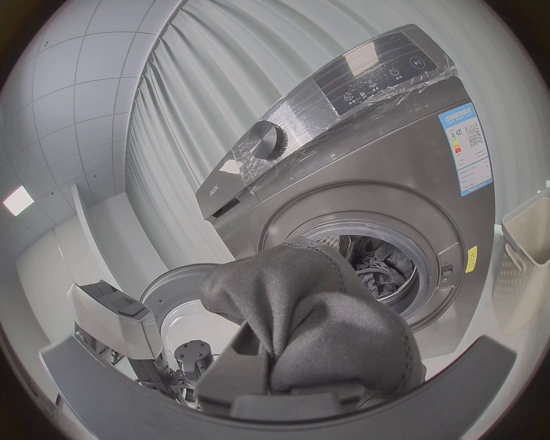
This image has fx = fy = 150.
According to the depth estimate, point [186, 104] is 86.6 centimeters from the camera.
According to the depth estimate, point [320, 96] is 15.8 centimeters from the camera.
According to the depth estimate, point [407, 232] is 18.6 centimeters from the camera.
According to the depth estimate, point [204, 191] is 37.1 centimeters from the camera.
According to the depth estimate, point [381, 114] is 13.2 centimeters from the camera.
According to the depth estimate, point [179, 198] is 140.4 centimeters from the camera.
